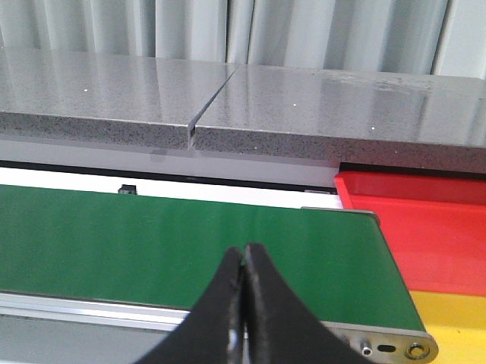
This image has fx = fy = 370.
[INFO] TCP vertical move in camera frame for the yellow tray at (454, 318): Down.
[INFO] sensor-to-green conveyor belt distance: 12.4 in.
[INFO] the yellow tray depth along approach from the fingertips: 6.9 in.
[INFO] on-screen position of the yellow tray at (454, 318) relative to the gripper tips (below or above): Below.
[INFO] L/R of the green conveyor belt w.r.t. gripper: Left.
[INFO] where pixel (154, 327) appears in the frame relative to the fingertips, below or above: Below.
